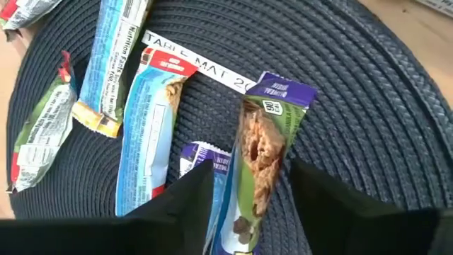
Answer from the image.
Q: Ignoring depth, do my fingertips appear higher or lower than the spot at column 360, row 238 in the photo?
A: higher
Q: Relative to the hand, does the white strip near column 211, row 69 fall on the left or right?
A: left
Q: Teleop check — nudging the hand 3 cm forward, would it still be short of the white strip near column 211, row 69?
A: yes
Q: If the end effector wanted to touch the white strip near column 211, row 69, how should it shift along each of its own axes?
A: 2.2 cm to the left, 4.0 cm up, 4.8 cm forward
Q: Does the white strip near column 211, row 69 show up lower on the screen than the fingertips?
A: no
